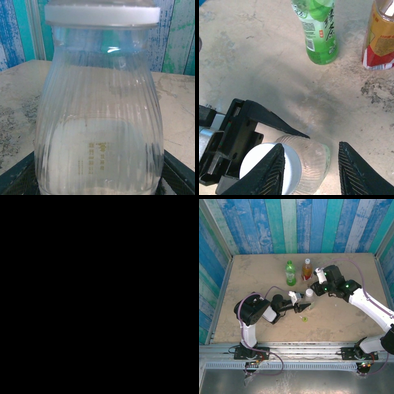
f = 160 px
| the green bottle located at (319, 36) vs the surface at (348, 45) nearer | green bottle located at (319, 36) |
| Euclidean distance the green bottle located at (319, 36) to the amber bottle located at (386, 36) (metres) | 0.105 |
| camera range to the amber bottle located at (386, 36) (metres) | 0.219 |
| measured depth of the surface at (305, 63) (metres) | 0.367 |
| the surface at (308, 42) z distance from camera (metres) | 0.298 |
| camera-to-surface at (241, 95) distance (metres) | 0.385 |
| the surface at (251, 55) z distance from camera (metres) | 0.418 |
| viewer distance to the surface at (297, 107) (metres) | 0.337 |
